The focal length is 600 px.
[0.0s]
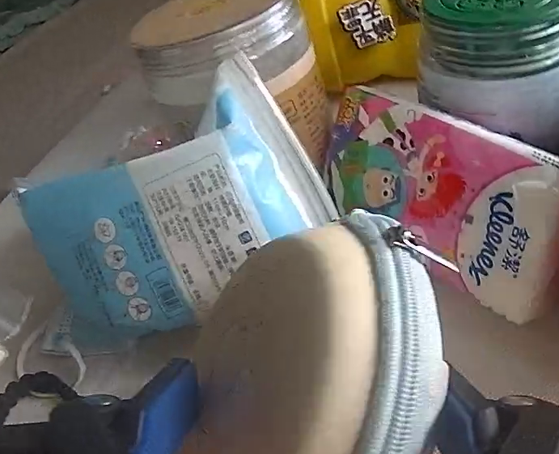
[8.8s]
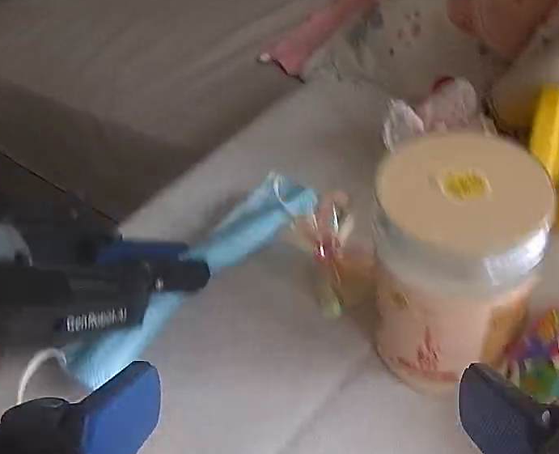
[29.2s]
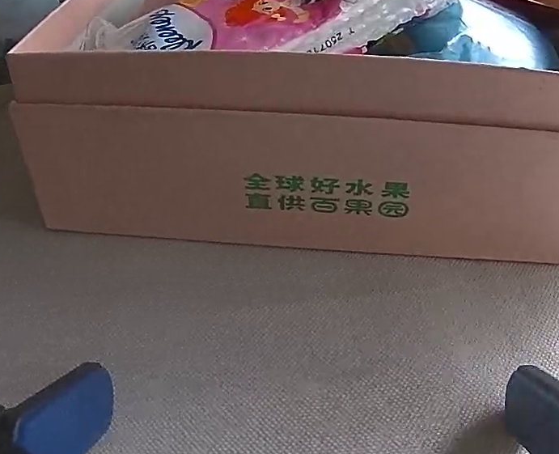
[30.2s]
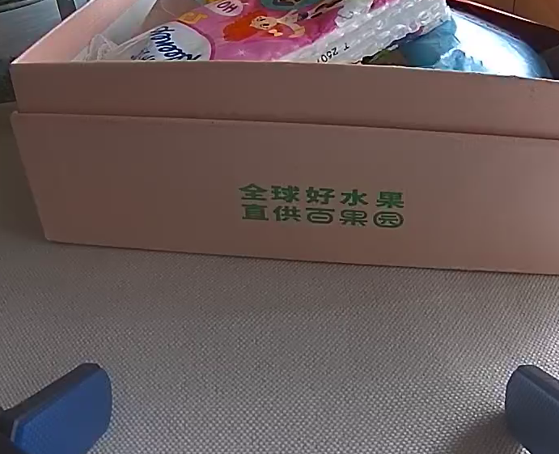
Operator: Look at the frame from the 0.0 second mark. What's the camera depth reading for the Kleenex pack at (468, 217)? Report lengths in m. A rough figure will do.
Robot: 0.20 meters
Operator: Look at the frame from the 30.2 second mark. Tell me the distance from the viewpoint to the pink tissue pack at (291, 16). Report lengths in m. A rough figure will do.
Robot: 0.19 meters
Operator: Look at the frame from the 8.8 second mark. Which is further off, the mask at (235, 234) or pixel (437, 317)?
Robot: the mask at (235, 234)
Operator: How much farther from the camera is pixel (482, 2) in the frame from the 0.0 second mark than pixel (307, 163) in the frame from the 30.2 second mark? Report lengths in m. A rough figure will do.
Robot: 0.05 meters
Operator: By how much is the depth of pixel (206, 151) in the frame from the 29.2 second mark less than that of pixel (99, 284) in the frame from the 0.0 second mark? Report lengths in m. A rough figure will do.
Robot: 0.05 meters
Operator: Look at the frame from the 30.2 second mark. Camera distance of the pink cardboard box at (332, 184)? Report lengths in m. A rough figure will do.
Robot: 0.17 meters
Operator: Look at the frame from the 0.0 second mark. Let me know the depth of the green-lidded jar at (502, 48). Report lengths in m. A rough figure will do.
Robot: 0.20 meters
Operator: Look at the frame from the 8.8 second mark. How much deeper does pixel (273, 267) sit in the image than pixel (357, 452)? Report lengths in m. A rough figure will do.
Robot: 0.08 meters
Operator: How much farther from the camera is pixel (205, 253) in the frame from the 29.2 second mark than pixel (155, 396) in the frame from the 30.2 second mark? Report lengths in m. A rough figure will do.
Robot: 0.04 meters
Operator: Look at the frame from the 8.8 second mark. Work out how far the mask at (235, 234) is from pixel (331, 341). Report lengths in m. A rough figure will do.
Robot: 0.08 meters
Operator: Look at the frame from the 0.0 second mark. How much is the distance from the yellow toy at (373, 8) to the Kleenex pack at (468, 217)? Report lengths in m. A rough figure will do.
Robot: 0.15 meters
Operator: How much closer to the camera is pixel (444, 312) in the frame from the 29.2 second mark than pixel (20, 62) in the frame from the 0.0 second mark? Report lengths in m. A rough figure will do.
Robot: 0.70 meters
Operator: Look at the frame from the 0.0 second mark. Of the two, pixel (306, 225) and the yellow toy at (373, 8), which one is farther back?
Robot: the yellow toy at (373, 8)
